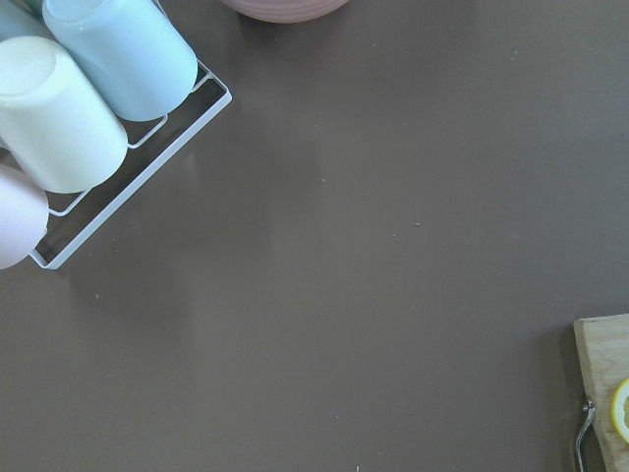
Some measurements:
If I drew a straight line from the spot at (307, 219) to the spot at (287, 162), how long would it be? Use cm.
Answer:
The distance of the spot at (307, 219) from the spot at (287, 162) is about 5.5 centimetres.
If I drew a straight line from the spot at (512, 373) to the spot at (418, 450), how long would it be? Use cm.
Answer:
The distance of the spot at (512, 373) from the spot at (418, 450) is about 9.8 centimetres.
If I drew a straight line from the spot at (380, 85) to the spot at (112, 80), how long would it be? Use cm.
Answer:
The distance of the spot at (380, 85) from the spot at (112, 80) is about 22.9 centimetres.
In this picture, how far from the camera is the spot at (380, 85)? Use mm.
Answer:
The spot at (380, 85) lies at roughly 417 millimetres from the camera.
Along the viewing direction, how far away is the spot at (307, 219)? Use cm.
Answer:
The distance from the camera to the spot at (307, 219) is 40.0 centimetres.
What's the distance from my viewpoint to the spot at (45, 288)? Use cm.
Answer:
Relative to the camera, the spot at (45, 288) sits at a depth of 40.3 centimetres.
